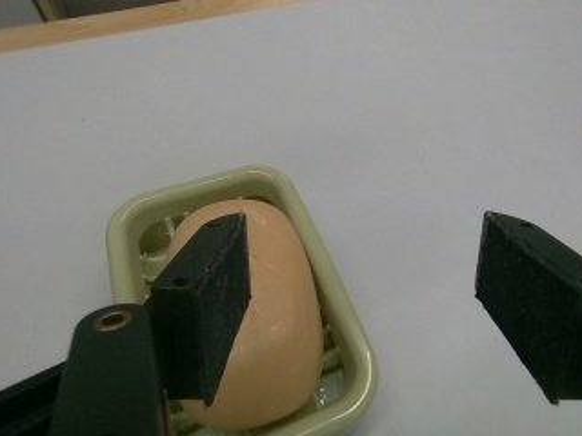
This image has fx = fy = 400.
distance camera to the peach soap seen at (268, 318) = 13.7 centimeters
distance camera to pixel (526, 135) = 25.3 centimeters
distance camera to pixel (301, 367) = 13.6 centimeters
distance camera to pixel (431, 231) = 21.0 centimeters
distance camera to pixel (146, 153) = 24.3 centimeters
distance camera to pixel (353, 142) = 24.8 centimeters
